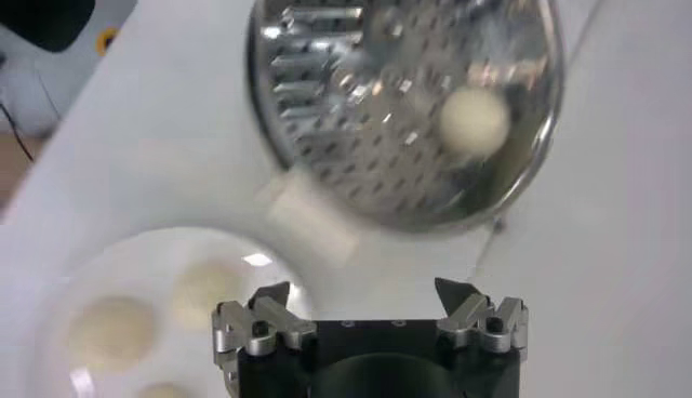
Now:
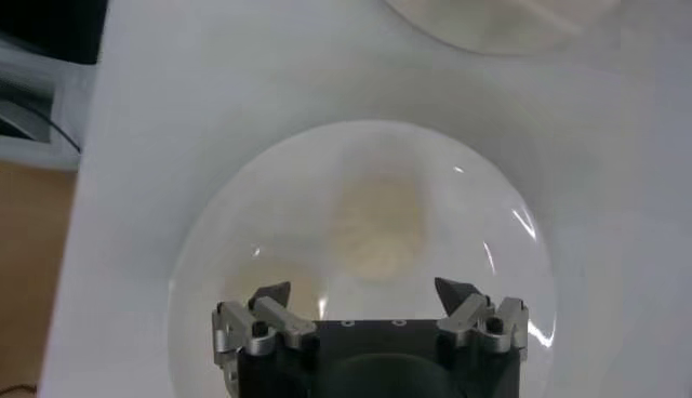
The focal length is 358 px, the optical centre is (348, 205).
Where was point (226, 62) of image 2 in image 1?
[140, 162]
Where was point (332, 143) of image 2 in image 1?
[189, 237]
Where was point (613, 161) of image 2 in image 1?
[381, 292]
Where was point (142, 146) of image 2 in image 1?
[60, 199]
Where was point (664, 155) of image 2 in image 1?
[415, 297]
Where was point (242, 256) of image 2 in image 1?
[104, 289]
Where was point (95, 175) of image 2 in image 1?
[17, 209]
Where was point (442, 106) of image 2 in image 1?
[277, 229]
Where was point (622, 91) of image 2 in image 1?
[400, 250]
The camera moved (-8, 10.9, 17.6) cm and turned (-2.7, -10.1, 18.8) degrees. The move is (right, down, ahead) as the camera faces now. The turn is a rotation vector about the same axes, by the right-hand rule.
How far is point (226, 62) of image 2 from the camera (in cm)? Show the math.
In image 1: (140, 162)
Lens distortion: small
With the camera's turn undone = (140, 162) rotated by (2.7, 10.1, -18.8) degrees = (211, 204)
Parallax in y = 204 - 62 = 142 px
Pixels from centre = 204 - 205 = -1 px
Depth = (focal length · move down - pixels from centre · move ahead) / parallax = (358 · 10.9 - (-1) · 17.6) / 142 = (3902.2 - (-17.6)) / 142 = 3919.8 / 142 = 27.6 cm
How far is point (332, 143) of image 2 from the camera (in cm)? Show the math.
In image 1: (189, 237)
Lens distortion: small
With the camera's turn undone = (189, 237) rotated by (2.7, 10.1, -18.8) degrees = (274, 256)
Parallax in y = 256 - 143 = 113 px
Pixels from centre = 256 - 205 = 51 px
Depth = (focal length · move down - pixels from centre · move ahead) / parallax = (358 · 10.9 - 51 · 17.6) / 113 = (3902.2 - 897.6) / 113 = 3004.6 / 113 = 26.6 cm
